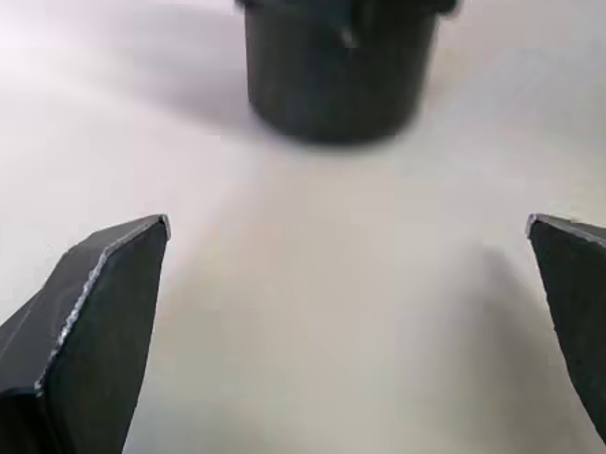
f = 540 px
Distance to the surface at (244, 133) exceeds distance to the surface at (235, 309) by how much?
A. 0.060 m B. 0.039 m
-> B. 0.039 m
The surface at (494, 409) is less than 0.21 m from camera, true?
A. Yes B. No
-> A. Yes
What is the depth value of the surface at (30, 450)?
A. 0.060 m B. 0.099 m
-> A. 0.060 m
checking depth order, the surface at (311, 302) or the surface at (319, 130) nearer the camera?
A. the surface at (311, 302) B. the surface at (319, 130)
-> A. the surface at (311, 302)
